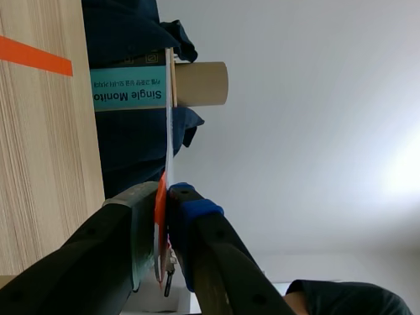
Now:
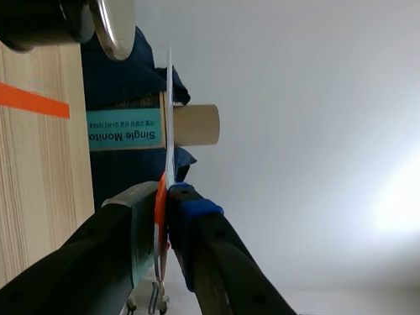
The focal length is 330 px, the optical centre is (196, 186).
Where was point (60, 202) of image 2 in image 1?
[65, 161]
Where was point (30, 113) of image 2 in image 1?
[31, 68]
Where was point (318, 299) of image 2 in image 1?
[323, 262]
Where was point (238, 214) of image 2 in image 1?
[246, 178]
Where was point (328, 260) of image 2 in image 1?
[334, 225]
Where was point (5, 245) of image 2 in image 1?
[12, 202]
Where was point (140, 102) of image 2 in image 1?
[145, 59]
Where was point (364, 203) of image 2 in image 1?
[374, 168]
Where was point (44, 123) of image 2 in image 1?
[46, 79]
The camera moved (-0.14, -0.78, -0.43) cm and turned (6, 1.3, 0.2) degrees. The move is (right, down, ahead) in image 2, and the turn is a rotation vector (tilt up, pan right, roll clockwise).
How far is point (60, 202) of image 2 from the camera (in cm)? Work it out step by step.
In image 1: (65, 161)
Lens distortion: small
Without the rotation = (65, 161) rotated by (-6, -1.3, -0.2) degrees = (57, 196)
Shift in y = 196 - 202 = -6 px, too small to triangulate
Depth by eye ~ 39.0 cm
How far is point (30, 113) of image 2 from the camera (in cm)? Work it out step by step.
In image 1: (31, 68)
Lens distortion: small
Without the rotation = (31, 68) rotated by (-6, -1.3, -0.2) degrees = (27, 105)
Shift in y = 105 - 113 = -8 px, too small to triangulate
Depth by eye ~ 33.5 cm
